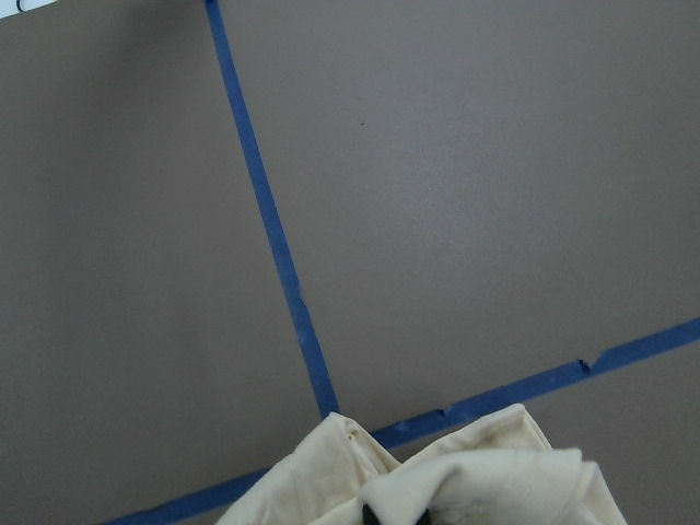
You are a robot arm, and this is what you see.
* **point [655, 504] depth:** 22.3 centimeters.
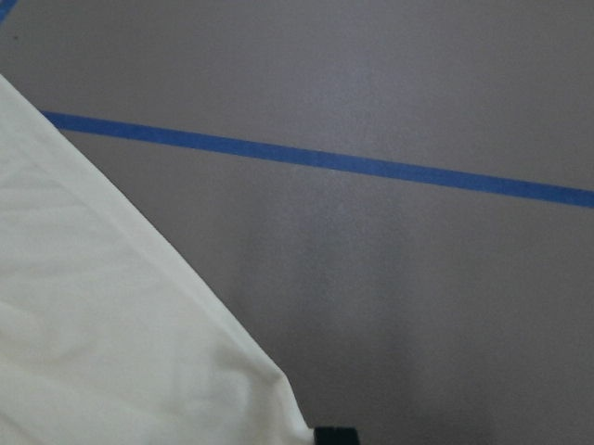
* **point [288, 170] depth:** 22.3 centimeters.
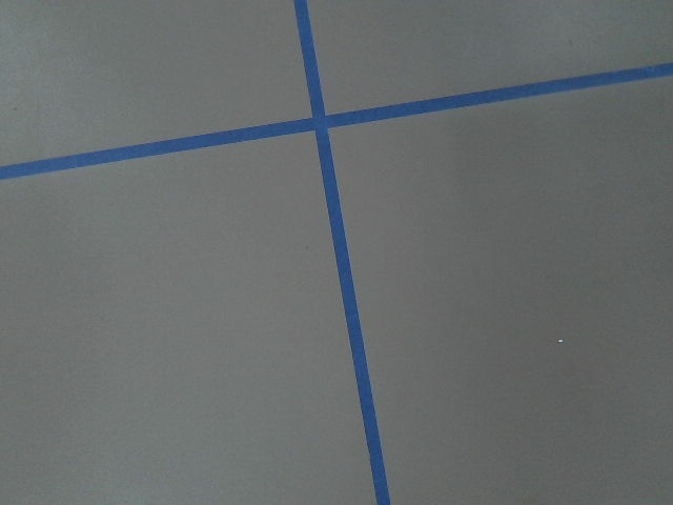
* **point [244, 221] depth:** 37.8 centimeters.
